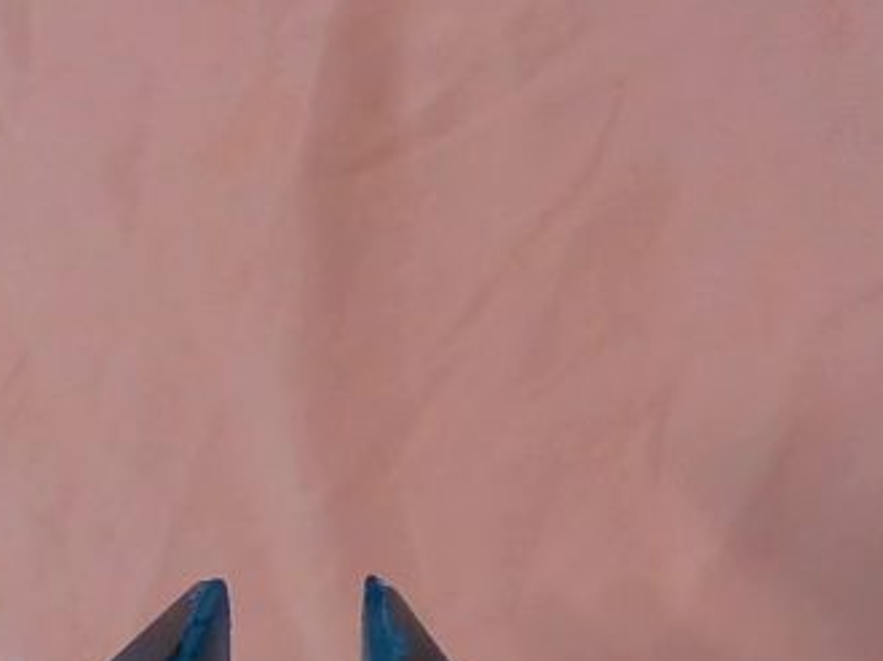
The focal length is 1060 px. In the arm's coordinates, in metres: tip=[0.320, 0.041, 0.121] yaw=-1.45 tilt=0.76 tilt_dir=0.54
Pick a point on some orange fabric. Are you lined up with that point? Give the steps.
Orange fabric: pixel (624, 244)
Spot straight below the gripper: (481, 474)
Offset right in the picture ~ 0.031 m
Offset up in the picture ~ 0.053 m
Picture right, in the arm's axes = (cos(yaw), sin(yaw)) = (cos(-1.45), sin(-1.45)) = (0.121, -0.993)
Picture up, in the arm's axes = (-sin(yaw), cos(yaw)) = (0.993, 0.121)
Move = offset right * picture right + offset up * picture up = 0.031 * (0.121, -0.993) + 0.053 * (0.993, 0.121) = (0.056, -0.024) m
Goal = tip + move = (0.320, 0.041) + (0.056, -0.024) = (0.376, 0.017) m
Distance to move = sqrt(0.056**2 + (-0.024)**2) = 0.061 m
Lined up (within 0.02 m)? 0.061 >= 0.02, so no
